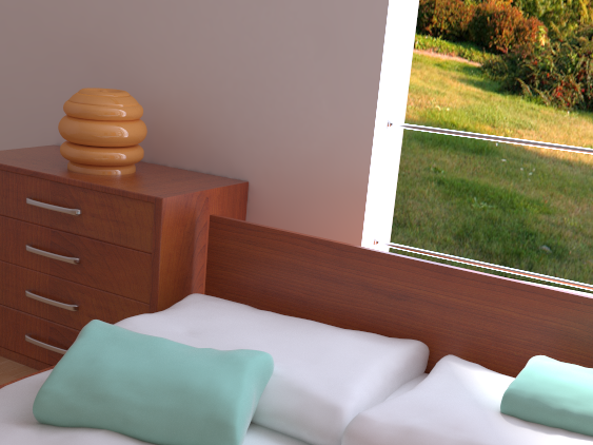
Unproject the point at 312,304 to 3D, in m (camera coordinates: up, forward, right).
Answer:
(-0.21, 2.45, 0.04)

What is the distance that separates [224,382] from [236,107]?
1.20 meters

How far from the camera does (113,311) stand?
2.62m

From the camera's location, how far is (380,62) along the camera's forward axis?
2538 millimetres

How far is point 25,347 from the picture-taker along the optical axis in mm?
2832

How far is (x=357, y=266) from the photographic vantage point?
237cm

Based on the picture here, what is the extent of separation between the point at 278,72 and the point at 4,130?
118 cm

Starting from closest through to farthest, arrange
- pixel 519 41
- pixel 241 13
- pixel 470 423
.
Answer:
pixel 470 423
pixel 241 13
pixel 519 41

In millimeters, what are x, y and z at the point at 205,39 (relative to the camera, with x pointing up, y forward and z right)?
(544, 2814, -272)

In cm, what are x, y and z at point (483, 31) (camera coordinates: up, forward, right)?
(87, 441, 85)

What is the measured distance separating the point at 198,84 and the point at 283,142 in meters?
0.34

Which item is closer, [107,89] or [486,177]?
[107,89]

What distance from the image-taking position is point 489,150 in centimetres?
449

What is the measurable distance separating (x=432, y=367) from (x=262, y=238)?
562mm

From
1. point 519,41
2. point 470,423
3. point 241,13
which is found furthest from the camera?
point 519,41

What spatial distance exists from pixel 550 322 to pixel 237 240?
2.80 ft

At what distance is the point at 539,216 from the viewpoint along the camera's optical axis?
4.46 meters

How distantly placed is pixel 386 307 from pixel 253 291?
40 centimetres

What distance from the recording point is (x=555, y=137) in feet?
14.4

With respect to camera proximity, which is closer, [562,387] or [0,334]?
[562,387]

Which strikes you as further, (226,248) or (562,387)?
(226,248)

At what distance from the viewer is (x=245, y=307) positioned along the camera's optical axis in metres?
2.38

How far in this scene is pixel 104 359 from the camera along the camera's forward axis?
1.81 m
